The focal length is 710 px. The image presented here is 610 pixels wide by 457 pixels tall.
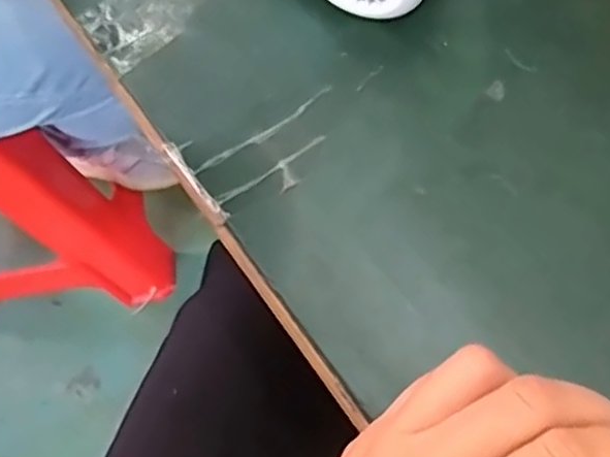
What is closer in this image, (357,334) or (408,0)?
(357,334)

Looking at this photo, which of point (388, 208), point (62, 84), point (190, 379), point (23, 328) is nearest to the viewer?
point (388, 208)

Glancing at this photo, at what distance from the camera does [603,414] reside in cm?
18.3

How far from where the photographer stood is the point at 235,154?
1.016 feet

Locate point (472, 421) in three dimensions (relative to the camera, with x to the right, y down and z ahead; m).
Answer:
(0.044, 0.051, 0.186)

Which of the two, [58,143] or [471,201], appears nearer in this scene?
[471,201]

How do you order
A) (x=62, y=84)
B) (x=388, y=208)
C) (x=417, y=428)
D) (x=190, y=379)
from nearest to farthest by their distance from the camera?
(x=417, y=428), (x=388, y=208), (x=190, y=379), (x=62, y=84)

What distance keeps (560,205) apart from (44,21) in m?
0.462

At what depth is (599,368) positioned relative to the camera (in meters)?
0.255

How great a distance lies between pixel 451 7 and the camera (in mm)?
325

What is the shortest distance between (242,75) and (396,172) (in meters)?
0.088

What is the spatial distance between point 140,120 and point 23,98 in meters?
0.342

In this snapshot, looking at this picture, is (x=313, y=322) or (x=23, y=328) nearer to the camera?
(x=313, y=322)

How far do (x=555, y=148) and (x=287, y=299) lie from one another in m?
0.127

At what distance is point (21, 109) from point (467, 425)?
547 millimetres

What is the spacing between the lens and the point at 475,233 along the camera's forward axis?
0.275 meters

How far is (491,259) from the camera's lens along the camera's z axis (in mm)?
270

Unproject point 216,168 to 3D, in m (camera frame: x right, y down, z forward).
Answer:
(-0.037, -0.026, 0.308)

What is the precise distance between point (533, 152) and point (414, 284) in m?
0.077

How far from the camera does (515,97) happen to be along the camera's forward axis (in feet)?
0.982

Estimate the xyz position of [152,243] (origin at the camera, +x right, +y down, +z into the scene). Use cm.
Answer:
(-22.0, 2.1, 108.6)

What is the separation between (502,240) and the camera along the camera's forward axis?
0.892ft

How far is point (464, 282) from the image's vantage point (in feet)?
0.882
